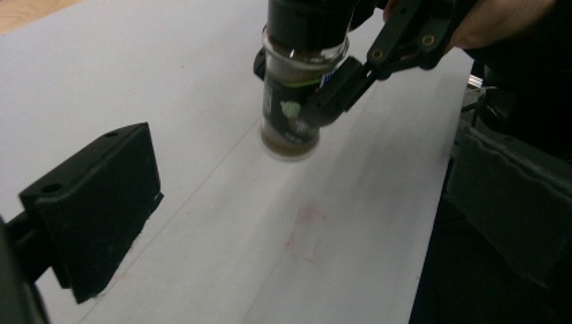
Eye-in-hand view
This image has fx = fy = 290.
<question>What is the depth value of point [255, 212] (inches)?</question>
<answer>I'd say 10.0 in.</answer>
<question>Determine whether point [416, 14] or point [177, 168] is closer to the camera.</question>
<answer>It looks like point [416, 14] is nearer.</answer>
<question>Point [254, 146] — depth (inches)?</question>
<answer>Its depth is about 11.5 in.</answer>
<question>Guess how far point [316, 46] is from the lens. In inches, please.</question>
<answer>Roughly 5.0 in.</answer>
